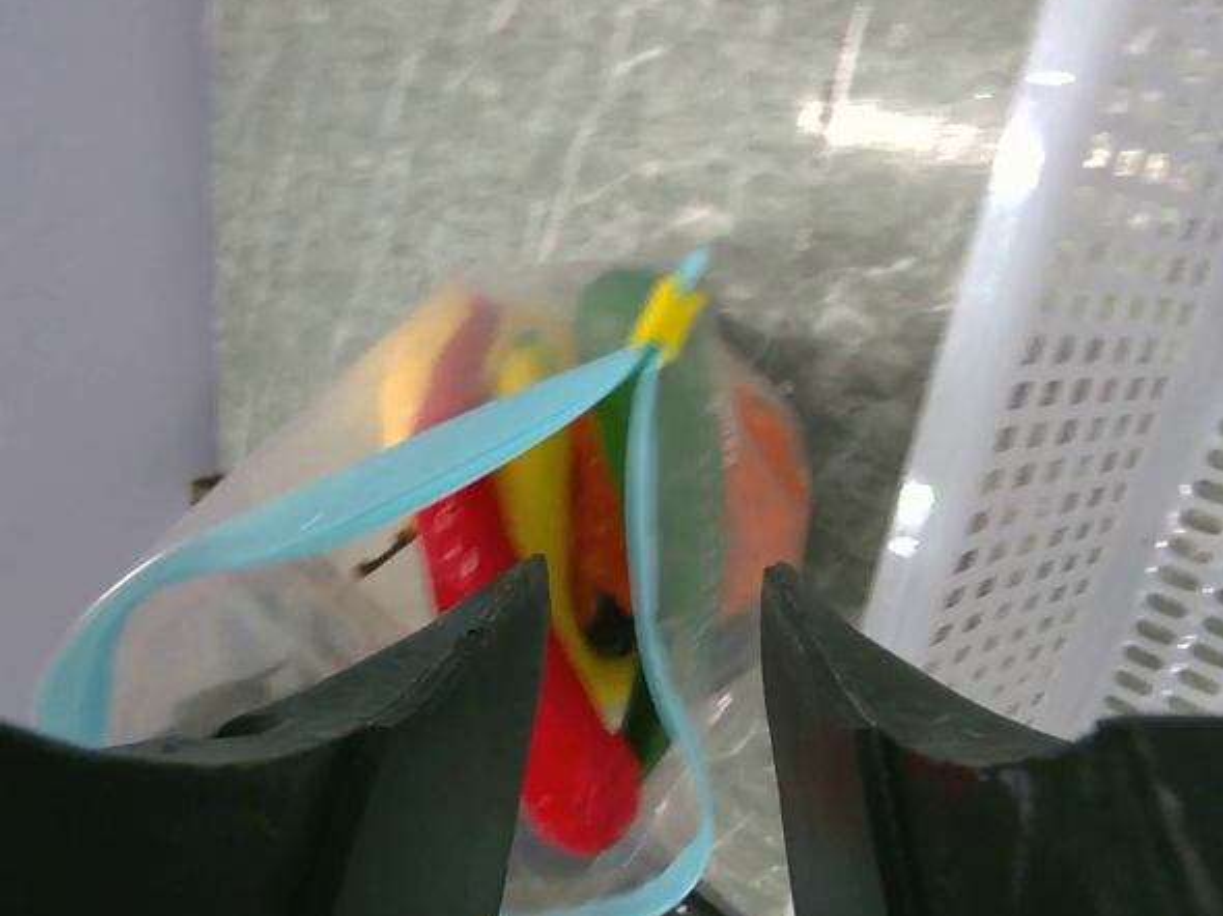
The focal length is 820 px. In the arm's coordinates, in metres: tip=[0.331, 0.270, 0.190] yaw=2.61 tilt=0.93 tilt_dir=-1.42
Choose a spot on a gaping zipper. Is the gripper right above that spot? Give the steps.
Gaping zipper: at (413, 475)
Going straight down, the gripper lands at: (994, 456)
Offset right in the picture ≈ -0.039 m
Offset up in the picture ≈ 0.017 m, ignoring height (the point only appears below the landing spot because of the viewpoint)
Picture right, in the arm's axes = (cos(yaw), sin(yaw)) = (cos(2.61), sin(2.61)) = (-0.862, 0.507)
Picture up, in the arm's axes = (-sin(yaw), cos(yaw)) = (-0.507, -0.862)
Move = offset right * picture right + offset up * picture up = -0.039 * (-0.862, 0.507) + 0.017 * (-0.507, -0.862) = (0.025, -0.034) m
Goal = tip + move = (0.331, 0.270) + (0.025, -0.034) = (0.356, 0.236) m
Distance to move = sqrt(0.025^2 + (-0.034)^2) = 0.042 m
Lined up (within 0.02 m)? 0.042 >= 0.02, so no
